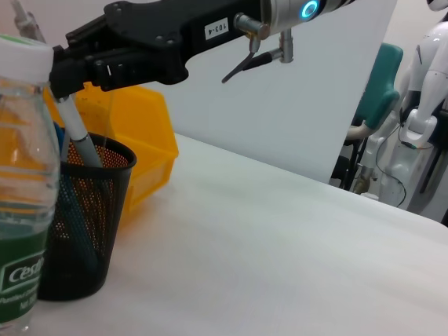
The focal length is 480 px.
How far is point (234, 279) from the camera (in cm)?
43.3
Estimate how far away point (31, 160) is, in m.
0.243
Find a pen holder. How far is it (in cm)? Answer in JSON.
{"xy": [82, 230], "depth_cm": 32.7}
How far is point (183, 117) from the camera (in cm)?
88.1
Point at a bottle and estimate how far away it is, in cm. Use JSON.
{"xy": [8, 144], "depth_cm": 23.6}
